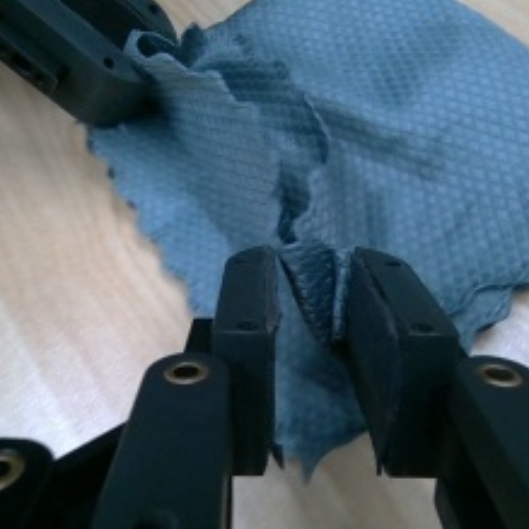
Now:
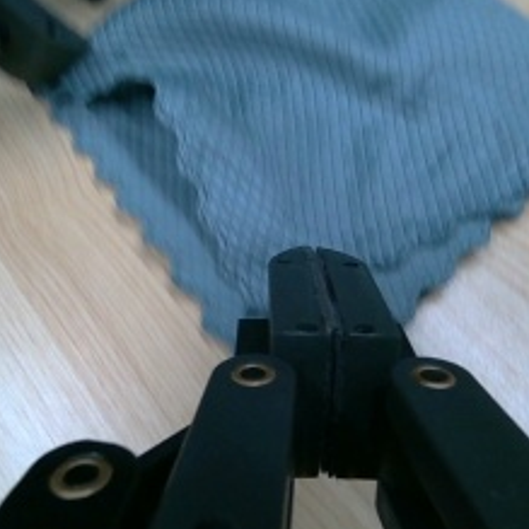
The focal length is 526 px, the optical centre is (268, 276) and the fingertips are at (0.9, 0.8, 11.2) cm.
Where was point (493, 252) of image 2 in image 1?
[516, 324]
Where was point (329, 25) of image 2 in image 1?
[342, 88]
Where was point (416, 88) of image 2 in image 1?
[431, 147]
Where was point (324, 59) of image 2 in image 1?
[337, 120]
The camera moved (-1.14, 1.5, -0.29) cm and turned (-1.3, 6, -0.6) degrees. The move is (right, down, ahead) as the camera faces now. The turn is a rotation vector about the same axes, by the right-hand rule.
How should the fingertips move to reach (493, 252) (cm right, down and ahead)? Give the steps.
Match in image 1: (516, 324)
Lens distortion: small
Corrected for the turn = (516, 324) rotated by (1.3, -6, 0.6) degrees = (451, 312)
Shift in y = 312 - 252 = 60 px
Pixels from centre = 312 - 276 = 36 px
Depth = (focal length * move down - pixels from centre * move ahead) / shift = (526 * 1.5 - 36 * (-0.29)) / 60 = (789 - (-10.44)) / 60 = 799.44 / 60 = 13.3 cm
Right of the camera = (x - centre x) * depth / focal length = (493 - 268) * 13.3 / 526 = 5.7 cm
Down from the camera = (y - centre y) * depth / focal length = (252 - 276) * 13.3 / 526 = -0.6 cm
From the fingertips = (right, down, depth) - fingertips = (5.7, -0.6, 13.3) - (0.9, 0.8, 11.2) = (4.8, -1.4, 2.1) cm
Between the fingers? no
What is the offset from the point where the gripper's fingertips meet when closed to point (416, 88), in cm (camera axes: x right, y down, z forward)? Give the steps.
Match in image 1: (431, 147)
Lens distortion: small
Corrected for the turn = (431, 147) rotated by (1.3, -6, 0.6) degrees = (374, 139)
Shift in y = 139 - 88 = 51 px
Pixels from centre = 139 - 276 = -137 px
Depth = (focal length * move down - pixels from centre * move ahead) / shift = (526 * 1.5 - (-137) * (-0.29)) / 51 = (789 - 39.73) / 51 = 749.27 / 51 = 14.7 cm
Right of the camera = (x - centre x) * depth / focal length = (416 - 268) * 14.7 / 526 = 4.1 cm
Down from the camera = (y - centre y) * depth / focal length = (88 - 276) * 14.7 / 526 = -5.3 cm
From the fingertips = (right, down, depth) - fingertips = (4.1, -5.3, 14.7) - (0.9, 0.8, 11.2) = (3.2, -6.1, 3.5) cm
Between the fingers? no
